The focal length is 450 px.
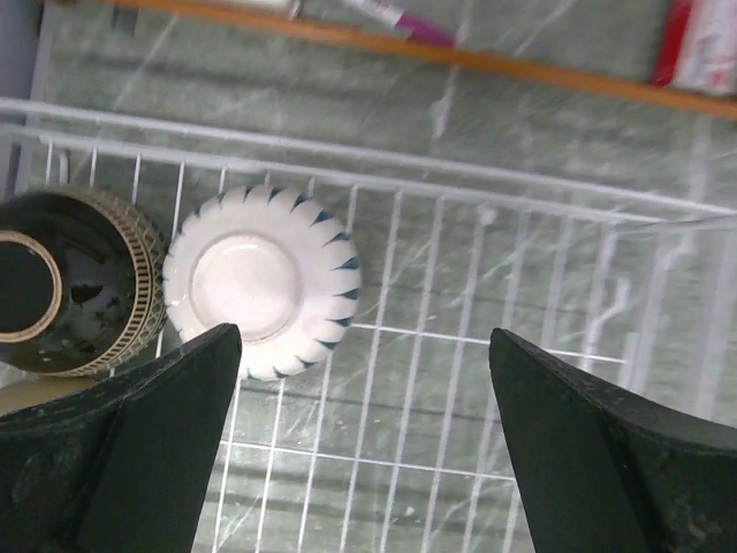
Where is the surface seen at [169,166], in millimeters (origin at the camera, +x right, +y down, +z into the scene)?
(-139, -79, 315)

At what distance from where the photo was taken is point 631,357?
32.7 cm

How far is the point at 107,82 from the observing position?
311 mm

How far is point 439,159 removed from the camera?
318 mm

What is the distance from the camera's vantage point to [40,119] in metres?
0.31

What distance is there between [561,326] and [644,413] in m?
0.26

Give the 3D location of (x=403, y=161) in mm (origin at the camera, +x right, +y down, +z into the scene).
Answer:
(23, -76, 291)

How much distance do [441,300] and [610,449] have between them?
24.6 cm

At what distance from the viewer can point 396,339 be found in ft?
1.06

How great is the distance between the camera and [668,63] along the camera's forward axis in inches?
11.82

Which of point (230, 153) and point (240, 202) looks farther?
point (230, 153)

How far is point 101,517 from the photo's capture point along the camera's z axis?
0.07 meters

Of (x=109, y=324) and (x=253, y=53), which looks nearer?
(x=109, y=324)

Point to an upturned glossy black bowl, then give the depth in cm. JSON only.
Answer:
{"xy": [63, 288], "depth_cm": 21.3}

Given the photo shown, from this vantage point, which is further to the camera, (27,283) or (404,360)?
(404,360)

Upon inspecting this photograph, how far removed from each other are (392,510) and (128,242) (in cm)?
25.5

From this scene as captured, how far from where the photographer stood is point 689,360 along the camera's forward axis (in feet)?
1.07

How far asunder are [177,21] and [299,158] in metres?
0.13
